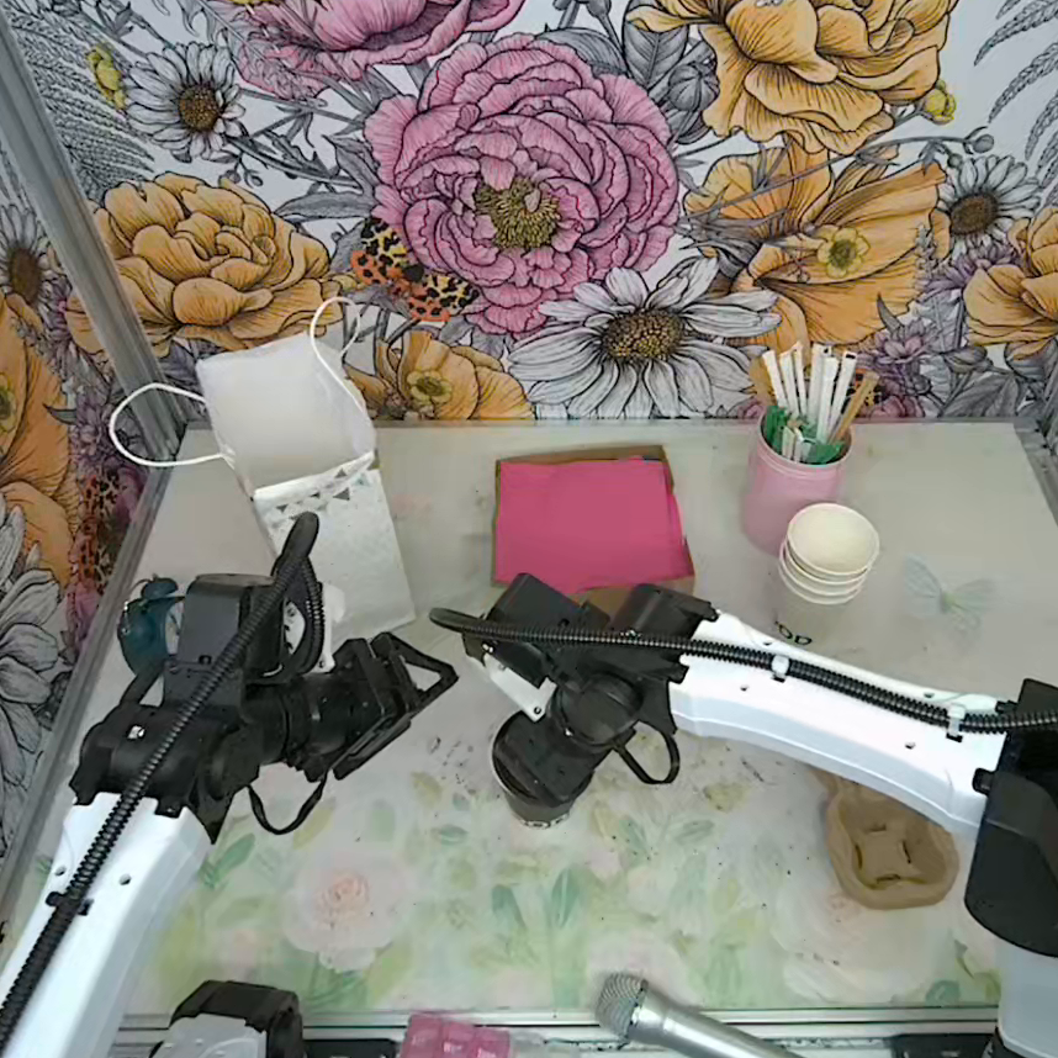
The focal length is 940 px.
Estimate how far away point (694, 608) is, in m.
0.579
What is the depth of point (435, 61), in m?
0.914
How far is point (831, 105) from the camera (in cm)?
95.2
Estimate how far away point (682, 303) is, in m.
1.136
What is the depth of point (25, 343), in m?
0.958
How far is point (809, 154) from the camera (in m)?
0.989
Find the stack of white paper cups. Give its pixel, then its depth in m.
(826, 553), 0.950 m
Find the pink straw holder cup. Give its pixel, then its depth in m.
(789, 471), 0.995 m
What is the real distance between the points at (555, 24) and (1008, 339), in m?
0.680
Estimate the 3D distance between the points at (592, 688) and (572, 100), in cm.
64.2
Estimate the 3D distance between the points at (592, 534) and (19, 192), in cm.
68.9
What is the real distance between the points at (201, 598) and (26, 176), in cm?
63.3
